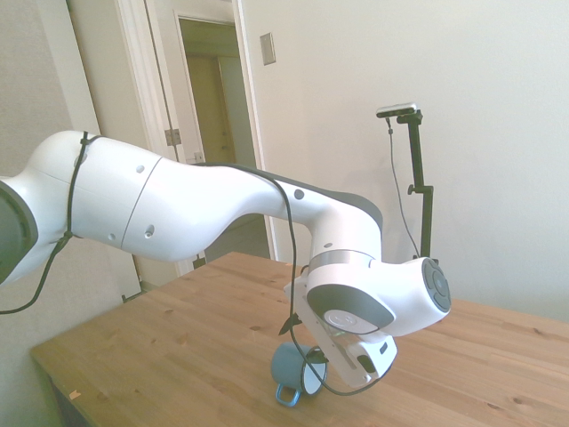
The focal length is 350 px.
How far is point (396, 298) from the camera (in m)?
0.412
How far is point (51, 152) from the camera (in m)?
0.319
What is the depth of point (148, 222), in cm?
33.6
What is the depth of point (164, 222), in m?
0.340
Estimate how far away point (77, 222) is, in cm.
33.0
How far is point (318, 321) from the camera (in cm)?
57.4
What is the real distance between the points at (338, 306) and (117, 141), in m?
0.295
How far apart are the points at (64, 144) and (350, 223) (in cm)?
32.4
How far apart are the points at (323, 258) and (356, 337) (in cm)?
14.4
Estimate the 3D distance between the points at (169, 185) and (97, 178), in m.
0.063
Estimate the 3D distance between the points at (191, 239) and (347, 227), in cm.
19.7
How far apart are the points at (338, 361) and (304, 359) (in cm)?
9.5
